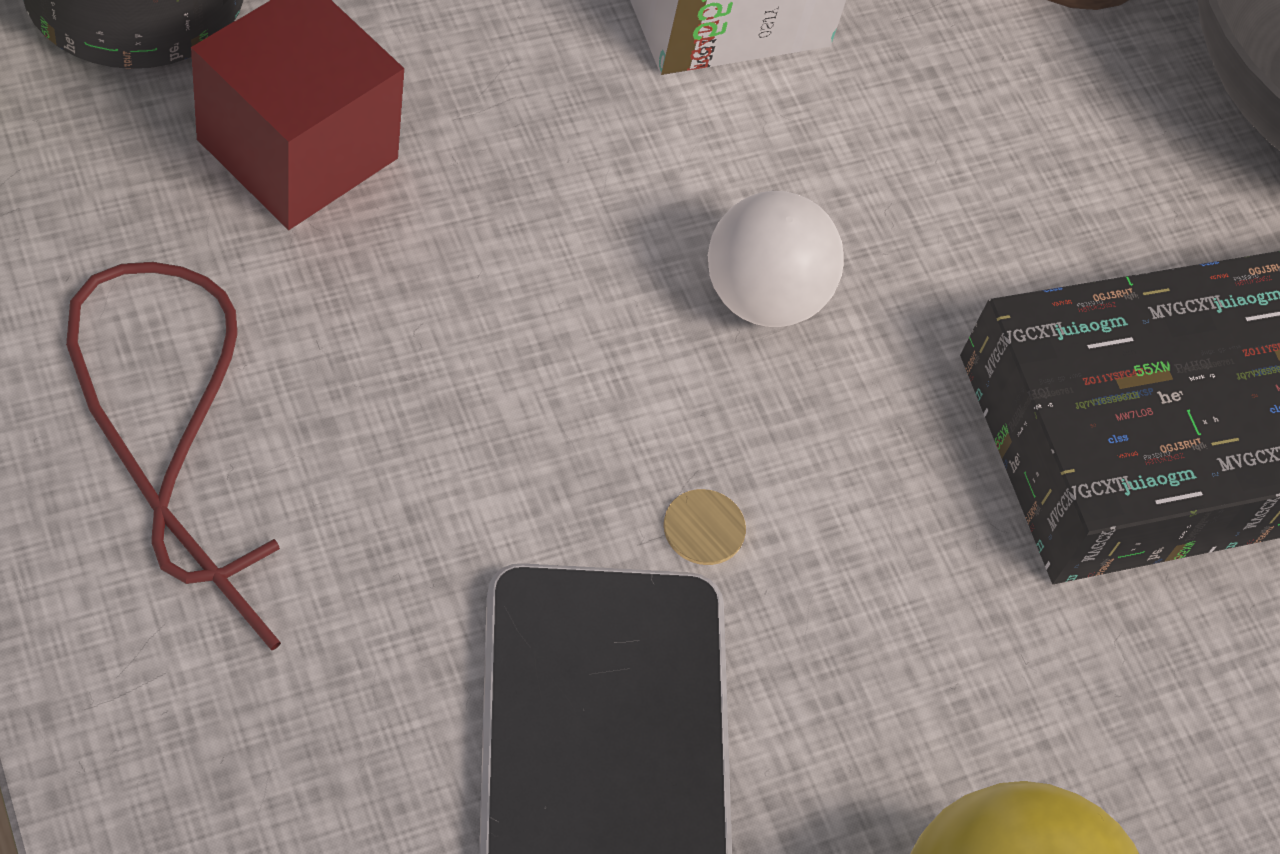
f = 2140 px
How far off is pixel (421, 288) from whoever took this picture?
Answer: 67.6 cm
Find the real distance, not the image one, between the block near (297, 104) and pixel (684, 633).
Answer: 19.8 cm
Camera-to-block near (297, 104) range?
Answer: 64.8 cm
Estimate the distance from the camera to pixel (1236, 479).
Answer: 64.1 cm
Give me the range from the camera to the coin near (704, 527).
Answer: 64.5 cm
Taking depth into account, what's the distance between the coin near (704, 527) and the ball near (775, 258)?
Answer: 8.5 cm
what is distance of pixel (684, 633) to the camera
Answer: 61.9 cm
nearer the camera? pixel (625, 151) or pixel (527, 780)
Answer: Pixel (527, 780)
